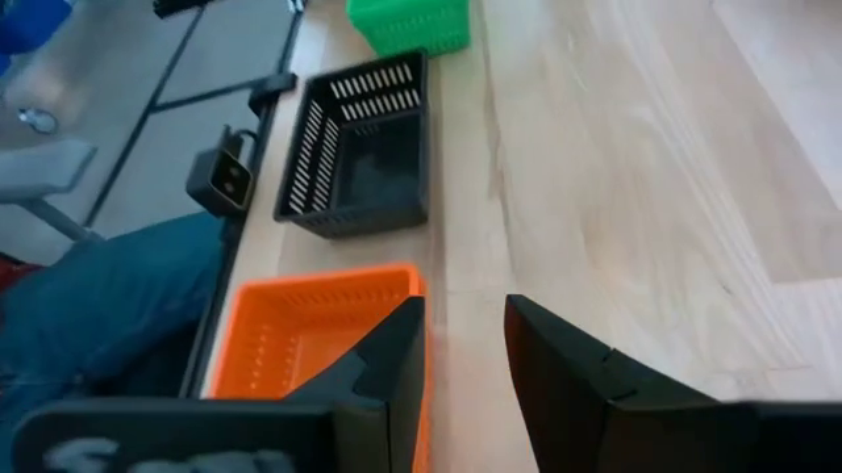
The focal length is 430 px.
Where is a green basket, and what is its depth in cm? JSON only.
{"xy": [404, 25], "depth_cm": 38.6}
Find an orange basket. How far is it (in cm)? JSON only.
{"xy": [303, 315], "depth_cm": 27.4}
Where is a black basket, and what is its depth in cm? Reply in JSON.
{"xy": [351, 192], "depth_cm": 36.2}
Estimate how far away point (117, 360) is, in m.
0.68
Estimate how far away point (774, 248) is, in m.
0.24
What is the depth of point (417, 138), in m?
0.37
